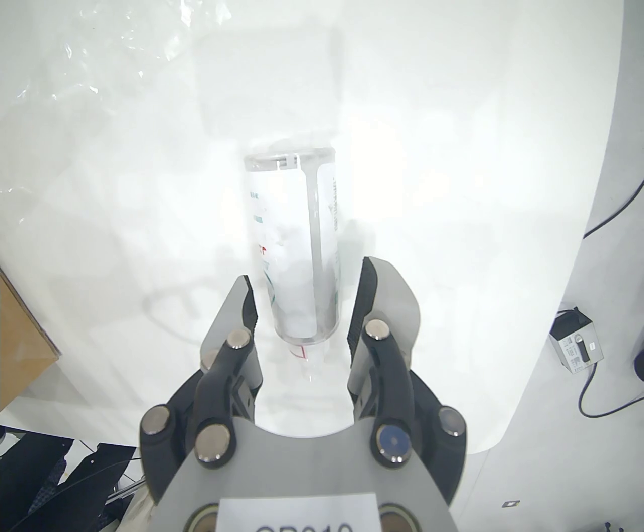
Question: Depth reading at the point at column 560, row 427?
1. 82 inches
2. 150 inches
3. 45 inches
4. 25 inches
Answer: 3. 45 inches

Question: What's the range from the camera to the point at column 266, row 115?
1. 12 inches
2. 4 inches
3. 7 inches
4. 3 inches
Answer: 2. 4 inches

Question: Judging from the image, how far is the point at column 489, row 307 from the point at column 560, row 427?
1. 31 inches
2. 21 inches
3. 46 inches
4. 68 inches
Answer: 4. 68 inches

